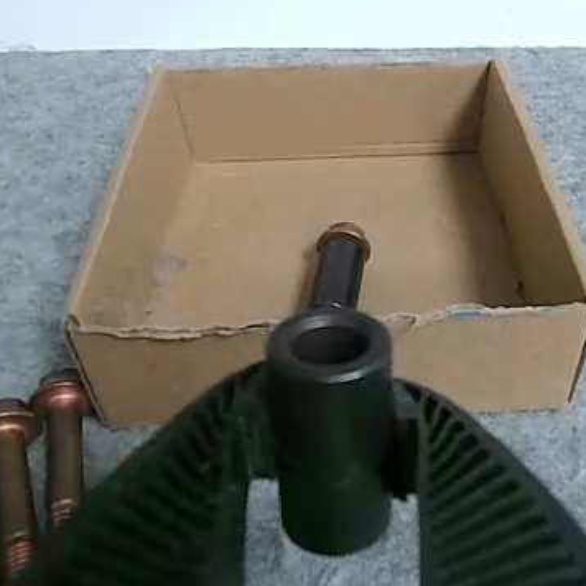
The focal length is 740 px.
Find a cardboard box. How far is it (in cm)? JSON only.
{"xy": [242, 162], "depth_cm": 35.9}
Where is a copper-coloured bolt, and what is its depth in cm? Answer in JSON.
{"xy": [4, 430], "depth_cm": 22.9}
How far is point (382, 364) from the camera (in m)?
0.11
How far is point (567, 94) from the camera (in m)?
0.41
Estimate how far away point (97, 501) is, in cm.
8.9
